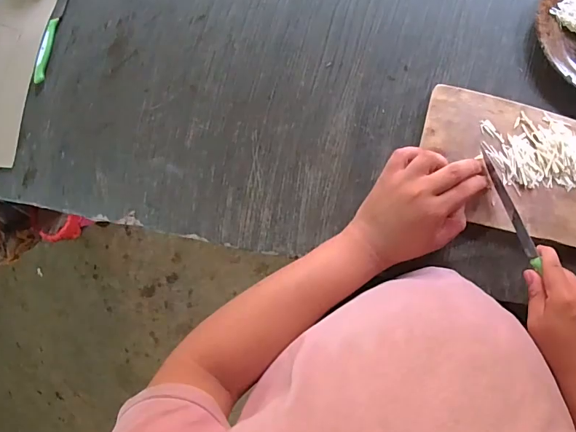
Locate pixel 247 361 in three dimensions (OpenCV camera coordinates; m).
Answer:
(-0.046, 0.143, 0.438)

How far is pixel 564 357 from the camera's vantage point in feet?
1.218

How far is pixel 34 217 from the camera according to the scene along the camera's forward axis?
1.722 m

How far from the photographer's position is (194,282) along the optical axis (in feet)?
5.663

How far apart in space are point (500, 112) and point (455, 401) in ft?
1.217

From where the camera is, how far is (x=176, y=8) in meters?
0.624

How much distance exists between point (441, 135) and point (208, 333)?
1.132 feet

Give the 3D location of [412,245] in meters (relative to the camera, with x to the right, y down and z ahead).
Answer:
(0.139, 0.032, 0.484)

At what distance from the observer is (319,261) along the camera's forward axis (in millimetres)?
492

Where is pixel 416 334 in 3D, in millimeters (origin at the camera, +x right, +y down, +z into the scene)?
(105, 97, 347)

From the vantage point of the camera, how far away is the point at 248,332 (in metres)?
0.442

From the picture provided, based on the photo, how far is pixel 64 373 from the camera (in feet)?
6.612

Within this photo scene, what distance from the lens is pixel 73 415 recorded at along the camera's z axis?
75.03 inches

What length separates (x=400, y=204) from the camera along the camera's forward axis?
0.473 meters
